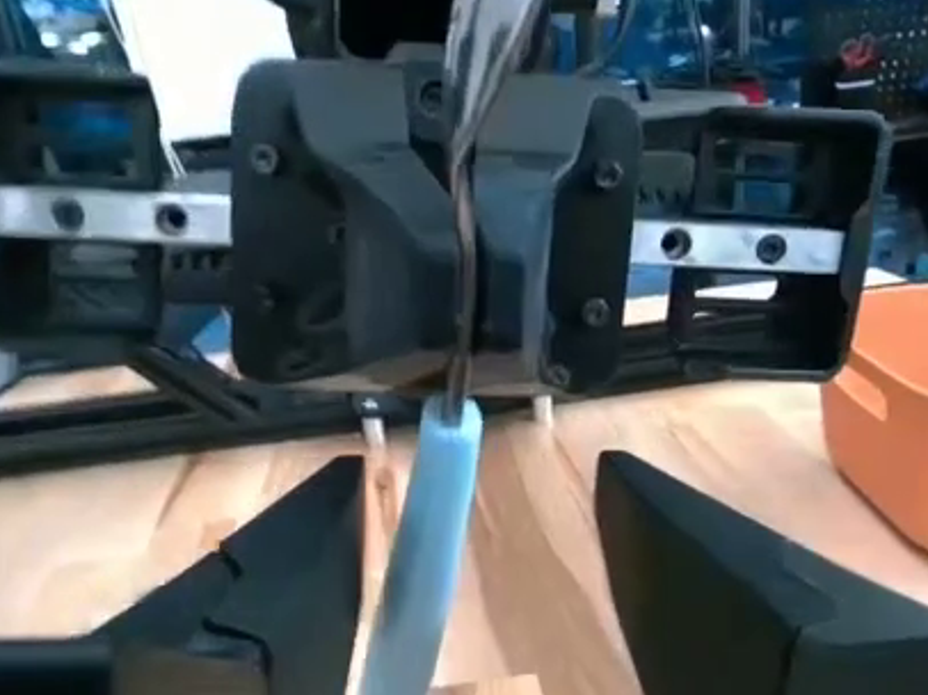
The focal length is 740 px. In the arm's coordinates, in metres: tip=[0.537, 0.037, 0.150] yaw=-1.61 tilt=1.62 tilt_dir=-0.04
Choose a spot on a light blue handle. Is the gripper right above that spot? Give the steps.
Light blue handle: at (424, 545)
Where the gripper would land: (487, 484)
Offset right in the image: about -0.009 m
Offset up in the image: about -0.015 m
Image right, in the arm's axes = (cos(yaw), sin(yaw)) = (cos(-1.61), sin(-1.61)) = (-0.039, -0.999)
Image up, in the arm's axes = (-sin(yaw), cos(yaw)) = (0.999, -0.039)
Move = offset right * image right + offset up * image up = -0.009 * (-0.039, -0.999) + (-0.015) * (0.999, -0.039) = (-0.015, 0.010) m
New position = tip + move = (0.537, 0.037) + (-0.015, 0.010) = (0.522, 0.047) m
Length of the move = sqrt((-0.015)^2 + 0.010^2) = 0.018 m
Lined up (within 0.02 m)? 0.018 < 0.02, so yes
